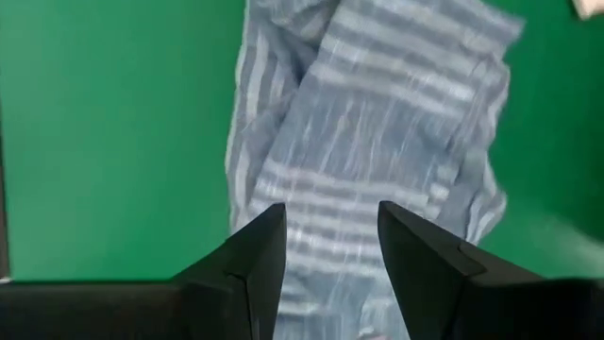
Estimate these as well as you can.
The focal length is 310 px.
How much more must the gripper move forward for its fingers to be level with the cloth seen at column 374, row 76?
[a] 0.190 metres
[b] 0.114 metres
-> b
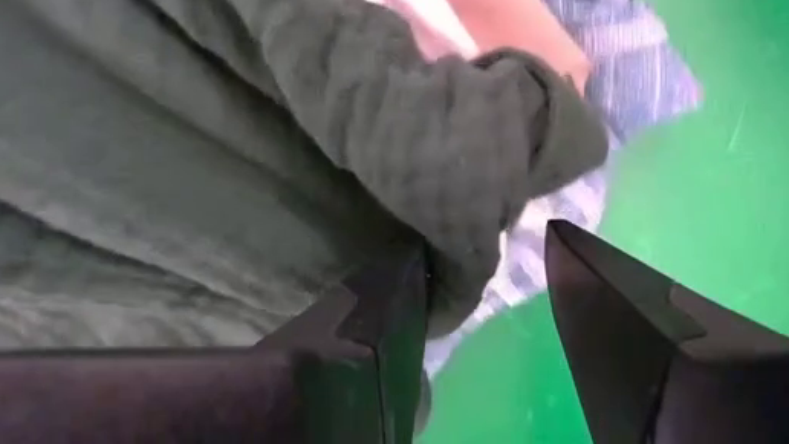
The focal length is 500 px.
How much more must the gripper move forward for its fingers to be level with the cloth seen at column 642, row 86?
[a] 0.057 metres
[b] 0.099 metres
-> a
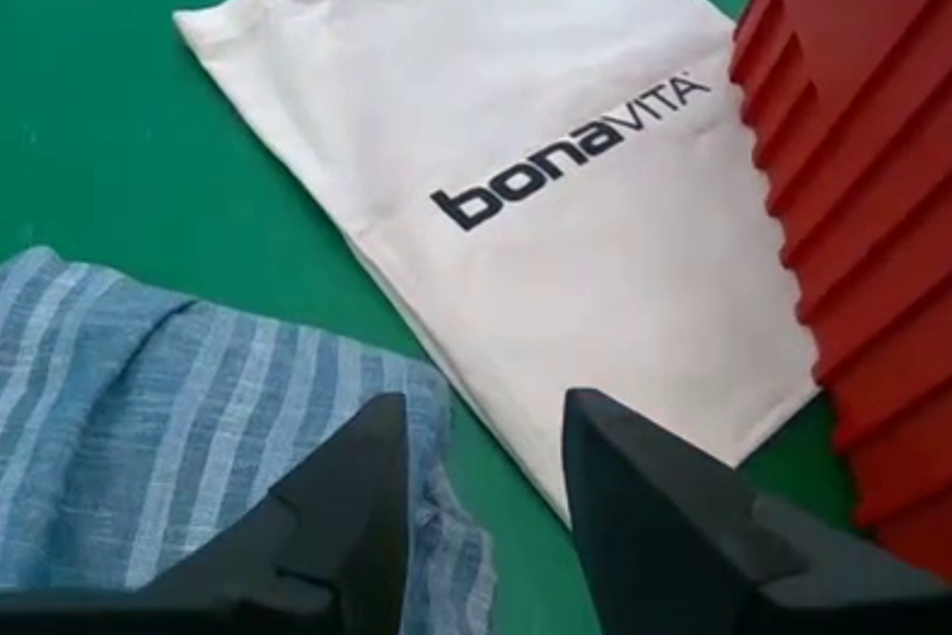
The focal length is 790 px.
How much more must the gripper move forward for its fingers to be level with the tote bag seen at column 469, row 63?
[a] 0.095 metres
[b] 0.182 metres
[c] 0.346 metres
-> c
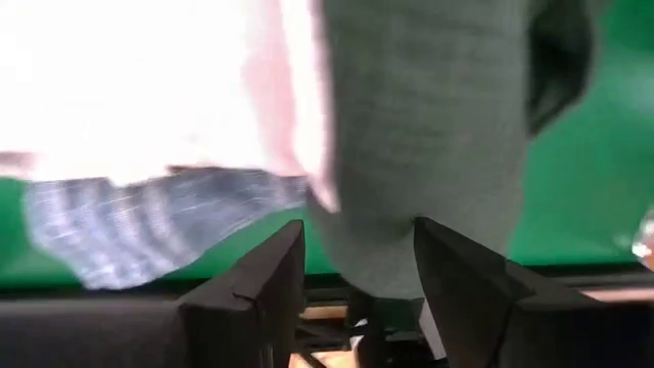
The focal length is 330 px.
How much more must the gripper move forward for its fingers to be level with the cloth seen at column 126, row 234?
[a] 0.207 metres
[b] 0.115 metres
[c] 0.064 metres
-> c
